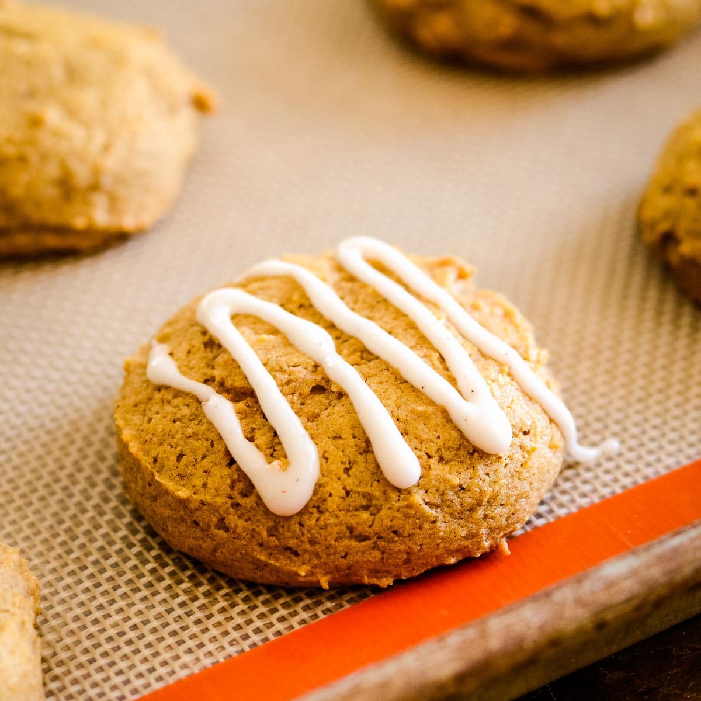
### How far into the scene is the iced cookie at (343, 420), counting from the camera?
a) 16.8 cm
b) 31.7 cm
a)

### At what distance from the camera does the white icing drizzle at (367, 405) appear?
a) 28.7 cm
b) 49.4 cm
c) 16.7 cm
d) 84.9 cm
c)

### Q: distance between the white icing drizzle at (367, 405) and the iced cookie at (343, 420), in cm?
0.4 cm

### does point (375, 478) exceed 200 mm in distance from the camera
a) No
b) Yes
a)

